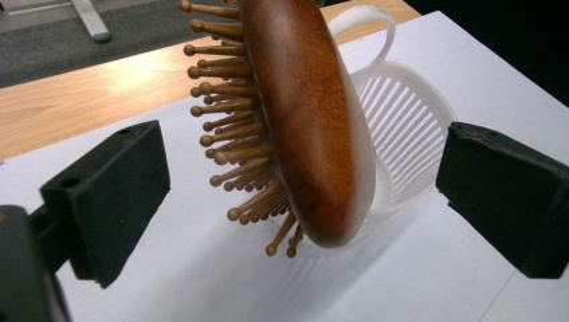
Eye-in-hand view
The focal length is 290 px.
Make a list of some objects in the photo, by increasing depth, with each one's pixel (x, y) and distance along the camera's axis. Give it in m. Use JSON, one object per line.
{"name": "white paper sheet", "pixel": [191, 262], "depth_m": 0.207}
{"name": "white plastic basket", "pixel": [409, 120], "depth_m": 0.233}

